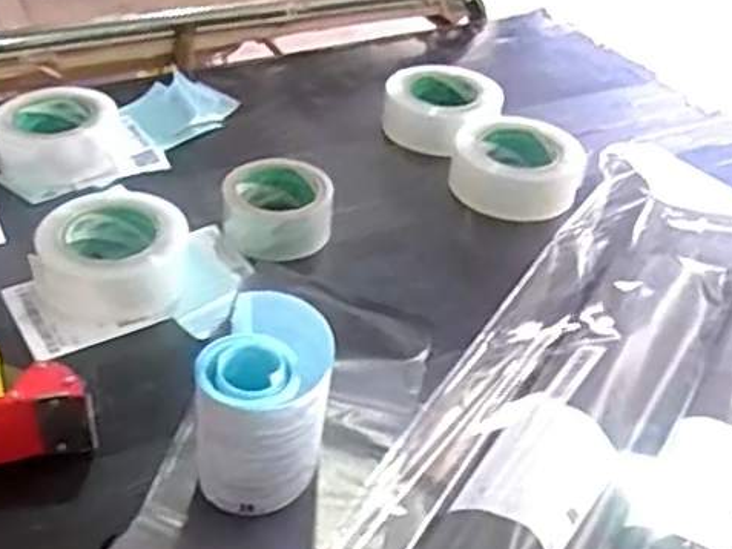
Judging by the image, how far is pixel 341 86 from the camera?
43.43 inches

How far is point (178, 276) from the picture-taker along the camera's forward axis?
0.772m

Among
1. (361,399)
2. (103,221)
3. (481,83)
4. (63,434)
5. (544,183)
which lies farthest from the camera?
(481,83)

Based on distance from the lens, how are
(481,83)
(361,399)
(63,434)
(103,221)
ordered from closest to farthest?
(63,434) → (361,399) → (103,221) → (481,83)

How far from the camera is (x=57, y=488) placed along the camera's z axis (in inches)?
23.75

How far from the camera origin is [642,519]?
0.550 m

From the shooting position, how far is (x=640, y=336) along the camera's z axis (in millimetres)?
680

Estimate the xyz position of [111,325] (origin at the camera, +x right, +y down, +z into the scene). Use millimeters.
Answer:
(-211, 42, 737)

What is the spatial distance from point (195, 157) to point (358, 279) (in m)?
0.292

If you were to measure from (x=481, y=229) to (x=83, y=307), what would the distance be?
41.0cm

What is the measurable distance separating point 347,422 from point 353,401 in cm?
1.9

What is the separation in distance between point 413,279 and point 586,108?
1.403 ft

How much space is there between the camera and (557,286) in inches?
29.01

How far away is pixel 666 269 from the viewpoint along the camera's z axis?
2.495ft

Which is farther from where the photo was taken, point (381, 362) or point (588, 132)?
point (588, 132)

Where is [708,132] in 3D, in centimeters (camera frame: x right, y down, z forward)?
(39.3, -16.5, 108.0)

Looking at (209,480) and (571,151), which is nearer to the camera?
(209,480)

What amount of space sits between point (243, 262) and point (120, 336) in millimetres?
136

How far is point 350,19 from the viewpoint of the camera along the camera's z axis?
124.2 cm

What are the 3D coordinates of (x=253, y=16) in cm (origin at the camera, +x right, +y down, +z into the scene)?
(-14.5, -33.4, 115.5)

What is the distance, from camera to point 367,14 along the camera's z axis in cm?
124.3

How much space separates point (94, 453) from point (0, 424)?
0.221ft

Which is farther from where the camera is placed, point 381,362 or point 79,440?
point 381,362
